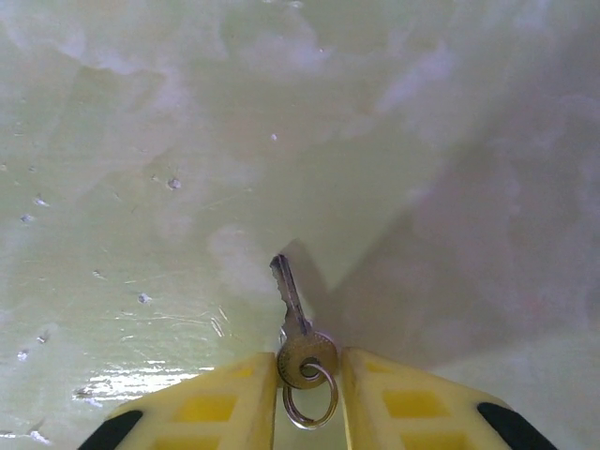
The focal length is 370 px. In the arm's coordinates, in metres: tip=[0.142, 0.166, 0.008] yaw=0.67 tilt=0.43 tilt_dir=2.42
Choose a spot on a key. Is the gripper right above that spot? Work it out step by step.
Key: at (295, 319)
Spot straight below the gripper: (309, 368)
Offset right in the picture: about -0.003 m
Offset up in the picture: about 0.012 m
Picture right, in the arm's axes = (cos(yaw), sin(yaw)) = (cos(0.67), sin(0.67)) = (0.784, 0.621)
Picture up, in the arm's axes = (-sin(yaw), cos(yaw)) = (-0.621, 0.784)
Move = offset right * picture right + offset up * picture up = -0.003 * (0.784, 0.621) + 0.012 * (-0.621, 0.784) = (-0.010, 0.008) m
Target = tip + move = (0.142, 0.166) + (-0.010, 0.008) = (0.132, 0.174) m
Length of the move = sqrt((-0.010)^2 + 0.008^2) = 0.013 m
Lined up (within 0.02 m)? 0.013 < 0.02, so yes
